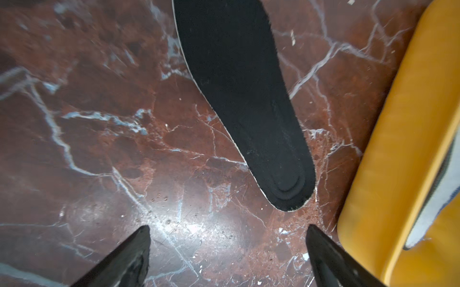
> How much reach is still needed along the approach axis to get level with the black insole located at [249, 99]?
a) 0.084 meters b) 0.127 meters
a
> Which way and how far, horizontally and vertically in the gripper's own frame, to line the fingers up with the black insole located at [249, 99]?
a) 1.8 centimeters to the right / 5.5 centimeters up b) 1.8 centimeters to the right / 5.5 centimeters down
a
